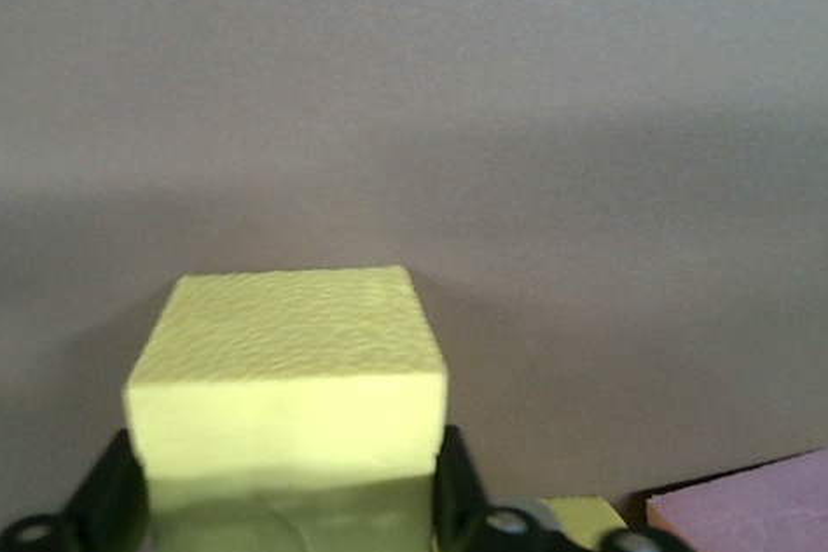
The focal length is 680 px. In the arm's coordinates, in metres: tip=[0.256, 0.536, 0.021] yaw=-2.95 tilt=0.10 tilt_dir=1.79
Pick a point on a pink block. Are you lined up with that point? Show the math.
Pink block: pixel (793, 531)
Spot straight below the gripper: (289, 449)
Error right in the image ≈ 0.131 m
Error up in the image ≈ -0.028 m
Image right, in the arm's axes = (cos(yaw), sin(yaw)) = (cos(-2.95), sin(-2.95)) = (-0.982, -0.190)
Image up, in the arm's axes = (-sin(yaw), cos(yaw)) = (0.190, -0.982)
Move = error right × image right + error up × image up = 0.131 × (-0.982, -0.190) + (-0.028) × (0.190, -0.982) = (-0.134, 0.003) m
New position = tip + move = (0.256, 0.536) + (-0.134, 0.003) = (0.122, 0.539) m
Length of the move = √((-0.134)² + 0.003²) = 0.134 m
Lined up (within 0.02 m)? 0.134 ≥ 0.02, so no
